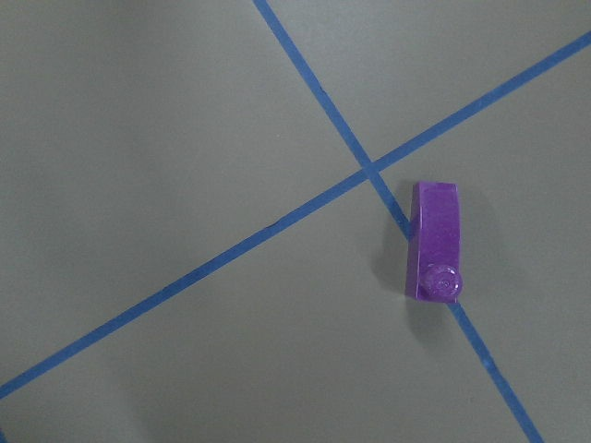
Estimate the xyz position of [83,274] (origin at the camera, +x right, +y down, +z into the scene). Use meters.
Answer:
(-0.187, 0.044, 0.378)

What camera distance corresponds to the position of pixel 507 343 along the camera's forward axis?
35.1 cm

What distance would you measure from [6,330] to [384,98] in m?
0.390

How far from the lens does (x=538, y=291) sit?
35.2cm

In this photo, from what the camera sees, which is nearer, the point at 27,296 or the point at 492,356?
the point at 492,356

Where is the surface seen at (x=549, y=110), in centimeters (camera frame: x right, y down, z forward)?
(21.3, -9.6, 35.9)

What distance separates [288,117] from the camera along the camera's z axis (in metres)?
0.374

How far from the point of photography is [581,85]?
35.9 cm

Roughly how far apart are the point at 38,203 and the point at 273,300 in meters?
0.229

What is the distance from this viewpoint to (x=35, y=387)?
37.5 centimetres

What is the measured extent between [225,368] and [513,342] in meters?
0.240

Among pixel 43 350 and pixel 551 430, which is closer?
pixel 551 430

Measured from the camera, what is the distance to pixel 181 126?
14.93 inches

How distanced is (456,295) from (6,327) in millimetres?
382

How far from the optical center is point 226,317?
0.367m

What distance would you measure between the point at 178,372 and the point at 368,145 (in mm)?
254

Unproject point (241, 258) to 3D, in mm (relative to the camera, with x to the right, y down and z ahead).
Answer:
(-47, 30, 370)

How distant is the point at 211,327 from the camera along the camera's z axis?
368mm

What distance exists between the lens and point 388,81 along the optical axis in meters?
0.370

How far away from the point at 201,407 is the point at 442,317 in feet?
0.710
